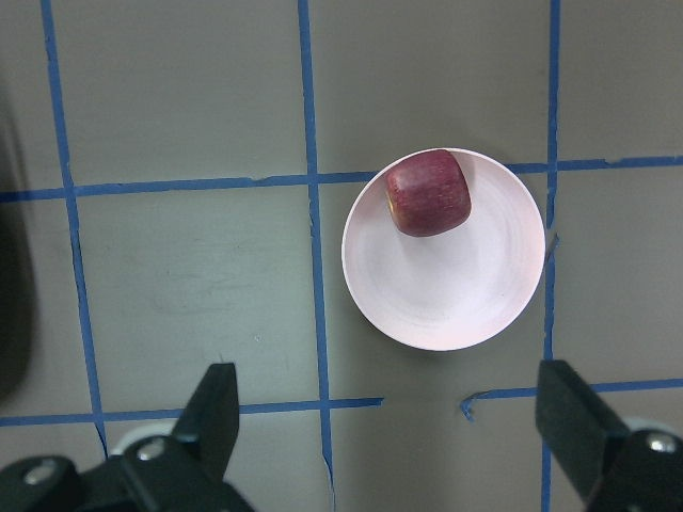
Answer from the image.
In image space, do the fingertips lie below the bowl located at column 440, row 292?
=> yes
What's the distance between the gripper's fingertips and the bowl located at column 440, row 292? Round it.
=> approx. 14 inches
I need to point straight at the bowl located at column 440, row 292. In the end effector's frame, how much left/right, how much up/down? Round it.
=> right: 3 inches, then down: 3 inches
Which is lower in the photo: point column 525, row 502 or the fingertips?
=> point column 525, row 502
